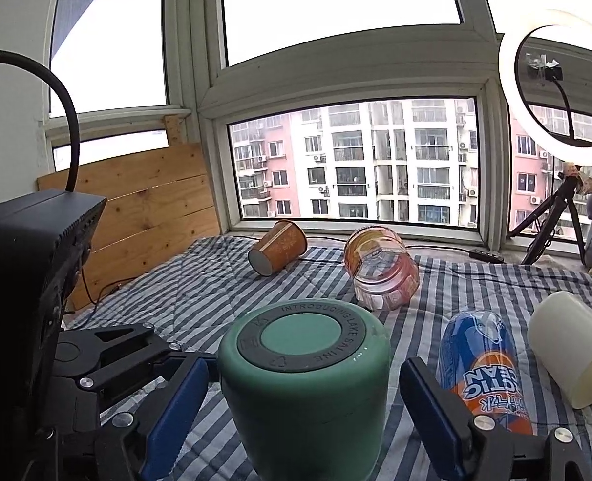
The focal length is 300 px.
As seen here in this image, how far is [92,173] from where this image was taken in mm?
510

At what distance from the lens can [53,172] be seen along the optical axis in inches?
18.59

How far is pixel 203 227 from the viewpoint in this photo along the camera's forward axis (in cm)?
78.7

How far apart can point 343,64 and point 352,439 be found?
25.39 inches

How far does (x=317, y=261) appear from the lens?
0.523 meters

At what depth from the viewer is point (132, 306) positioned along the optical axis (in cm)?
43.4

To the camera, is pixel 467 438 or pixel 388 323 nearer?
pixel 467 438

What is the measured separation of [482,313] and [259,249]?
34.2cm

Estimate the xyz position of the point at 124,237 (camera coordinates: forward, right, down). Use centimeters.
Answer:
(58.5, -37.4, -1.8)

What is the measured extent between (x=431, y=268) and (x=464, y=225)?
24.0 cm

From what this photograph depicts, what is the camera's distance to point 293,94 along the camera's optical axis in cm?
63.3

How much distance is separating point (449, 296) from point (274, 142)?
1.925 feet

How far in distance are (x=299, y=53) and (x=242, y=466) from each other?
0.721 m

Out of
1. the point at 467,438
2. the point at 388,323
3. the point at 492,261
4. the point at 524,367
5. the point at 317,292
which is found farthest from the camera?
the point at 492,261

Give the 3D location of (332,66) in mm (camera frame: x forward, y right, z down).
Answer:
(564, 75, -375)

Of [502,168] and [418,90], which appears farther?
[418,90]

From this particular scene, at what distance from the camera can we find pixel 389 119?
0.607 meters

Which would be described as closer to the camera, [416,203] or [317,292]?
[317,292]

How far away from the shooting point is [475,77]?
43.3cm

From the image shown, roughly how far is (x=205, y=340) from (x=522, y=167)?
64.9 centimetres

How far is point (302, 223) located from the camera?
30.15 inches

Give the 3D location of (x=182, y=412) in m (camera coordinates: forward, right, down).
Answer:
(0.082, -0.038, 0.056)

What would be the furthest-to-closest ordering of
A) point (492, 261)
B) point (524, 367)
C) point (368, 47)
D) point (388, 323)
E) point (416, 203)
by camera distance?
point (416, 203) → point (368, 47) → point (492, 261) → point (388, 323) → point (524, 367)
